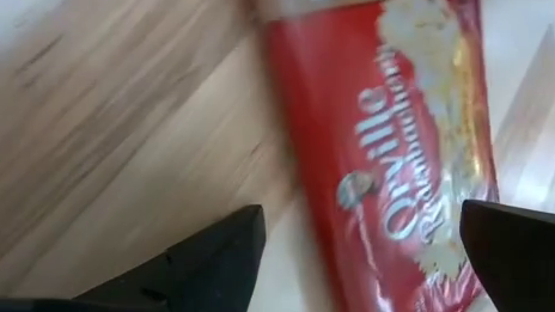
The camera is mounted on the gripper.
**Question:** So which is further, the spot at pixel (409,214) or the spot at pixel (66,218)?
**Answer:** The spot at pixel (409,214).

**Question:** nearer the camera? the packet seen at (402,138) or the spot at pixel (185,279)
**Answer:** The spot at pixel (185,279).

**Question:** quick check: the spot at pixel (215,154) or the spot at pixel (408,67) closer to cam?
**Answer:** The spot at pixel (215,154).

